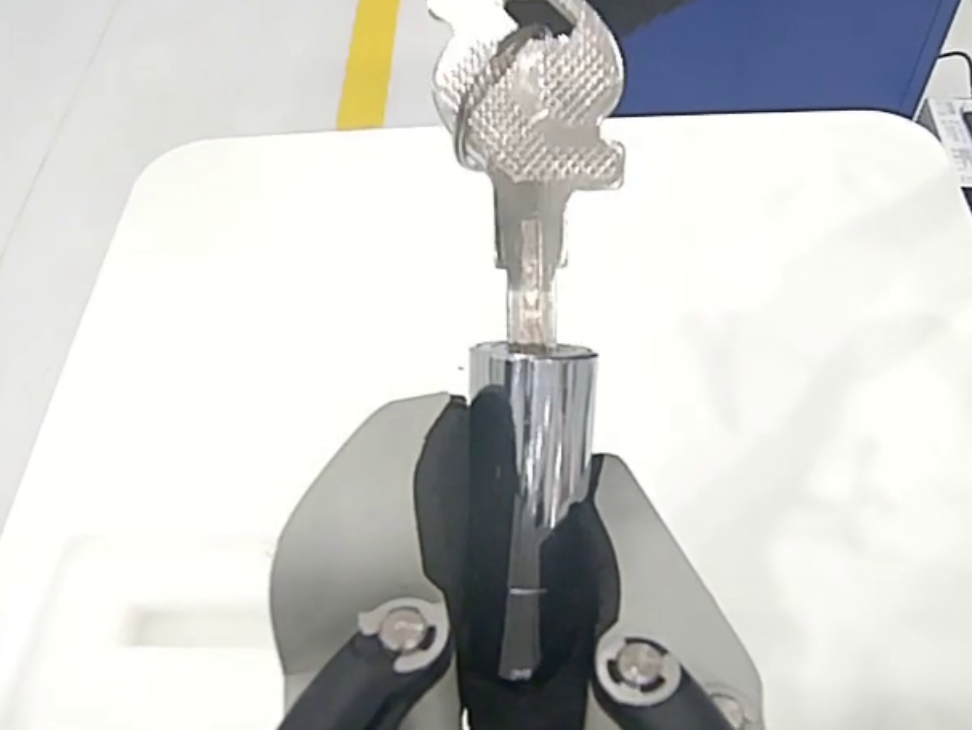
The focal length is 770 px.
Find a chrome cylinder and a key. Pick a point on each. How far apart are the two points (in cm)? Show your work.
Chrome cylinder: pixel (549, 389), depth ≈ 10.5 cm
Key: pixel (528, 77), depth ≈ 9.8 cm
Difference in the image plane ≈ 4.0 cm
Depth difference = 10.5 - 9.8 = 0.7 cm
Distance = √(difference in the image plane² + depth difference²) = √(4.0² + 0.7²) = 4.1 cm
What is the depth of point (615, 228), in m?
0.526
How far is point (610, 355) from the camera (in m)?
0.473
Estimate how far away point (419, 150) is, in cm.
57.6
